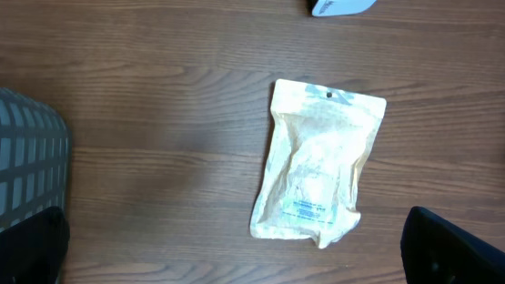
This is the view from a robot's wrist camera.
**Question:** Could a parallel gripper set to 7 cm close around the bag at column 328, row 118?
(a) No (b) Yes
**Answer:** a

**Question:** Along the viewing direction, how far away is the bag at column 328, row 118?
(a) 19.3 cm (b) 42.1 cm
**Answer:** b

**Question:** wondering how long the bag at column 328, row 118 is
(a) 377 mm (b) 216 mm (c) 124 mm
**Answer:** b

